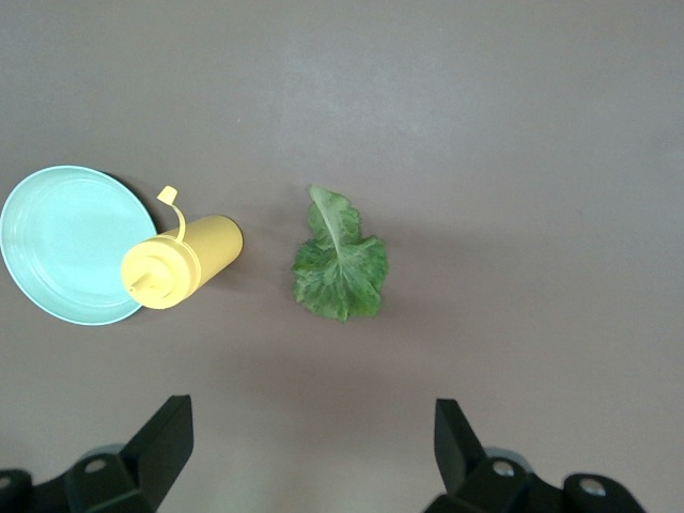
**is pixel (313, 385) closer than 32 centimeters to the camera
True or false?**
False.

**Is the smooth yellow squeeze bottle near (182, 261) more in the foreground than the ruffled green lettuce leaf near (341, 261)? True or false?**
True.

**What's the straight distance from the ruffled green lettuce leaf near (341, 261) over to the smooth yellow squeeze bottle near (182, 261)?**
19.6 centimeters.

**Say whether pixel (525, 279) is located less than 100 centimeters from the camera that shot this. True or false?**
True.

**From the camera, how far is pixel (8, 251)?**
50.8 centimeters.

